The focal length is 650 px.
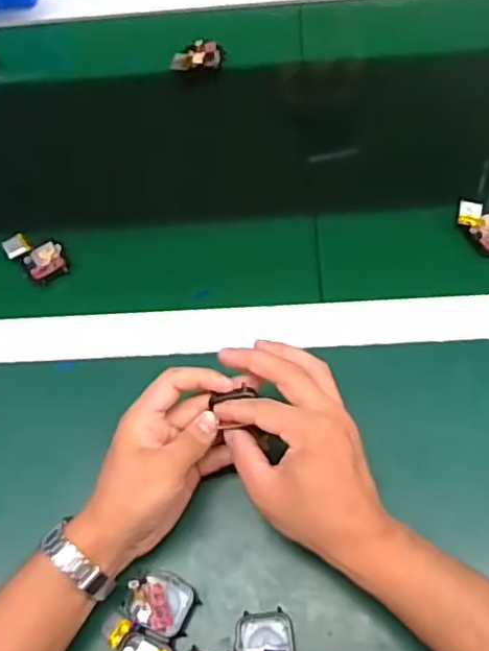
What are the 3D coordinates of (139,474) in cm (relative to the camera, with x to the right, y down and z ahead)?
(-6.6, 9.4, 40.2)

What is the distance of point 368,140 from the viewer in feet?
4.000

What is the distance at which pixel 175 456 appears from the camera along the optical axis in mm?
413

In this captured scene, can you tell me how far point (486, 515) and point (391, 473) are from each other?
0.236 feet

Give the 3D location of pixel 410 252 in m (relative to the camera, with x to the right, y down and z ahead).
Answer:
(0.143, -0.062, 0.562)

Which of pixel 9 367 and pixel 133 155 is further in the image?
pixel 133 155

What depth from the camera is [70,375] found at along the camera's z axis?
20.88 inches

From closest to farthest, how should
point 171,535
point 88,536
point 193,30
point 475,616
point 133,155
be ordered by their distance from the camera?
point 475,616 → point 88,536 → point 171,535 → point 193,30 → point 133,155

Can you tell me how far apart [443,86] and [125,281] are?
79.6 cm

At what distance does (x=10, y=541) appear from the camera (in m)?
0.480

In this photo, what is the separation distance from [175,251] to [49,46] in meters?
0.347

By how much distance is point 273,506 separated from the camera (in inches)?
15.44

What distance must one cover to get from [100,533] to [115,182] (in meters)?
0.785

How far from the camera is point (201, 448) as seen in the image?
1.418 feet

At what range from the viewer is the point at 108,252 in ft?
1.876

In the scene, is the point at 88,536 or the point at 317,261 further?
the point at 317,261

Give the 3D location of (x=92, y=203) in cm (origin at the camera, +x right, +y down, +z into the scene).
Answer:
(-25.0, -19.9, 108.2)

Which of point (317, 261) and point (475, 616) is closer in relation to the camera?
point (475, 616)

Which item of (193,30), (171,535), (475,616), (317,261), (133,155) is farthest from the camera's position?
(133,155)

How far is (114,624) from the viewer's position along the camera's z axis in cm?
42.0

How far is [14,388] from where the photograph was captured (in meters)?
0.525

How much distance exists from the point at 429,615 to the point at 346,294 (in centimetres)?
27.5

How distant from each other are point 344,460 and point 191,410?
0.116 meters
